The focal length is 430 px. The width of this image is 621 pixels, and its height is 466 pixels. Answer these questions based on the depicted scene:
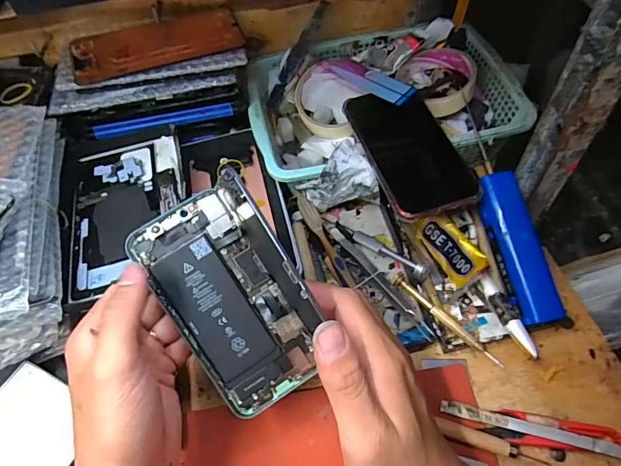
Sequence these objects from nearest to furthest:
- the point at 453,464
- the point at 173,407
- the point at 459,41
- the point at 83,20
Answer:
the point at 453,464 < the point at 173,407 < the point at 83,20 < the point at 459,41

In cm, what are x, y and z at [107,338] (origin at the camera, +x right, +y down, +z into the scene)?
(-11.2, 5.8, 23.5)

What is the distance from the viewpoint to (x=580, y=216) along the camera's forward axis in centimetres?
62.1

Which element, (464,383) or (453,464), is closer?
(453,464)

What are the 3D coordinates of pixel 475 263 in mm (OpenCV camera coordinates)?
(143, 27, 368)

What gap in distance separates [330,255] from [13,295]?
0.25 metres

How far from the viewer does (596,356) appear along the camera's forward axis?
13.83 inches

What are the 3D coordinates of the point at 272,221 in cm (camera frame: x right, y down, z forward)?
(-3.6, -1.1, 40.5)

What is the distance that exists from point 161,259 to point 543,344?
0.32 meters

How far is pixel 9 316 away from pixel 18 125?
6.65 inches

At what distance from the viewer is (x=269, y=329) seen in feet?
0.98

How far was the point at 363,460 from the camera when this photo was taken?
0.699ft

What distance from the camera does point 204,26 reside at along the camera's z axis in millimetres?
422

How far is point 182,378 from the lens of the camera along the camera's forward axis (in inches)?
14.55

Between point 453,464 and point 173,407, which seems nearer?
point 453,464

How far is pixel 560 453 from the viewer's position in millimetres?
316

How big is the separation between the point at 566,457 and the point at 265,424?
0.743 feet

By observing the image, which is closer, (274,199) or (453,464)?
(453,464)

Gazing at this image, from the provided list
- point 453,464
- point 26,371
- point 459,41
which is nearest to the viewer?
point 453,464

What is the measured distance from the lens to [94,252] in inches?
14.38

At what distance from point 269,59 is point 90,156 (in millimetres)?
221

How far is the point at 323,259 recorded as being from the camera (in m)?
0.42
